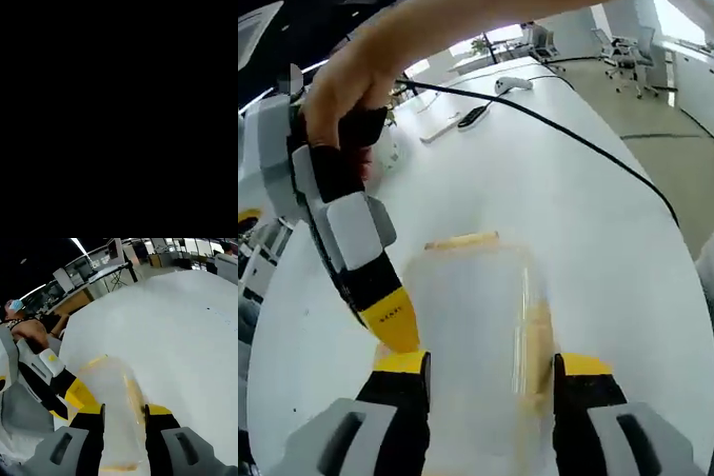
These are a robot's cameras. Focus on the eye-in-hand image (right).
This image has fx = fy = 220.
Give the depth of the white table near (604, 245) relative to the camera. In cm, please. About 19.6 centimetres from the camera.
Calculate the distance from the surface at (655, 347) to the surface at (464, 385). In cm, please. I'd say 17.0 centimetres.
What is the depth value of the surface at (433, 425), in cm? Estimated at 15.2 centimetres.
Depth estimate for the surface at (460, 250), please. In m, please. The depth is 0.269 metres.
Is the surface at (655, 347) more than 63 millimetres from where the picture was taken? Yes.
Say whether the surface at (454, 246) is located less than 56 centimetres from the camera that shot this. Yes.
